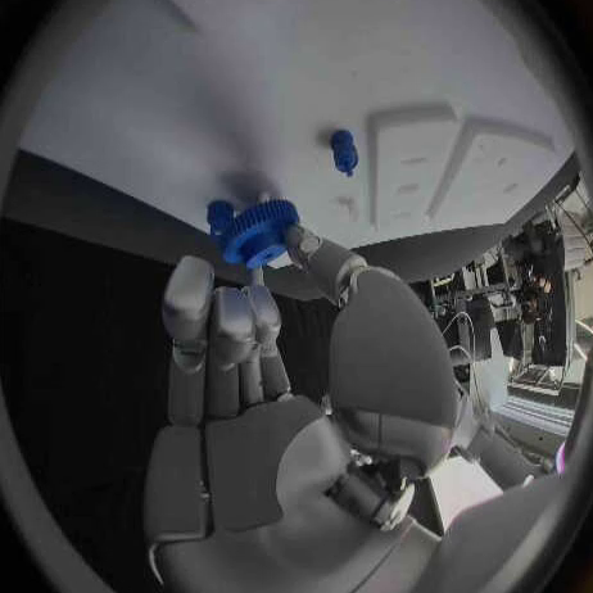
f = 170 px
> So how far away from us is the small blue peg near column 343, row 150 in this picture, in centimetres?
7.9 centimetres
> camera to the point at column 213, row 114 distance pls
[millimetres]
61 millimetres
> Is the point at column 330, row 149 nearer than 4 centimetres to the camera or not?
No
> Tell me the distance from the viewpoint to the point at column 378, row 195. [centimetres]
12.1 centimetres
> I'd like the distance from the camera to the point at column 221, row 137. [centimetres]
7.4 centimetres
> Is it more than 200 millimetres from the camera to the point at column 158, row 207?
No
